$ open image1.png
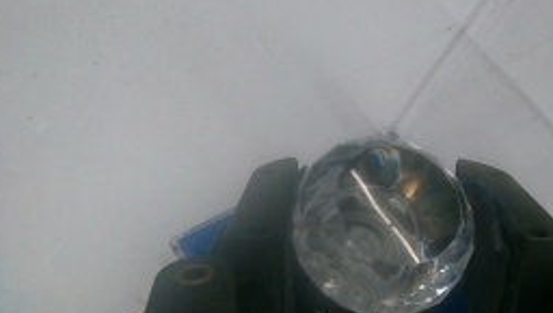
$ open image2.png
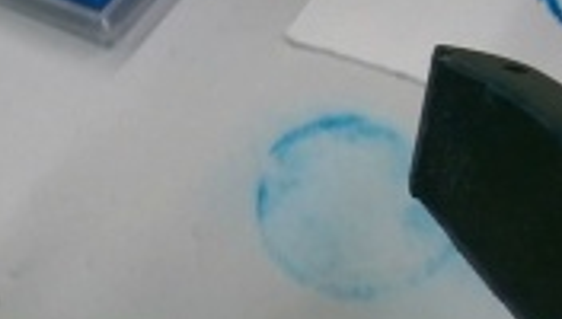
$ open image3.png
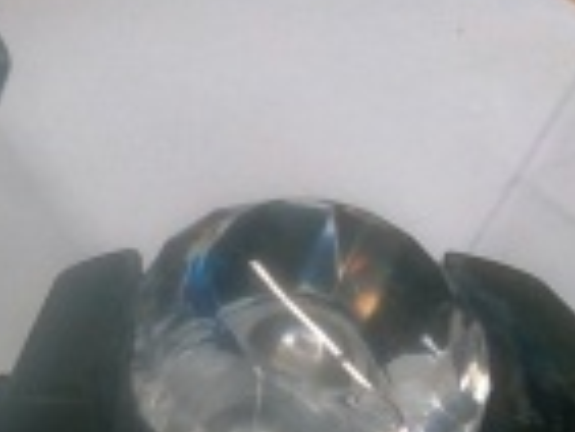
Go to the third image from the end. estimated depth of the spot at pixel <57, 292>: 16 centimetres.
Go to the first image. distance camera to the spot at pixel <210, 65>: 21 centimetres.
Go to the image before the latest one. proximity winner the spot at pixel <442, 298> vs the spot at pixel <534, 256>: The spot at pixel <534, 256>.
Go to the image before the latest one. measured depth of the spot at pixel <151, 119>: 19 centimetres.
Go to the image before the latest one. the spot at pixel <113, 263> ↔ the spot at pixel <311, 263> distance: 5 centimetres.
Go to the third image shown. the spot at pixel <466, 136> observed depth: 41 centimetres.
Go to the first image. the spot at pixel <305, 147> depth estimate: 19 centimetres.
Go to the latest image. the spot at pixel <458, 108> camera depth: 43 centimetres.
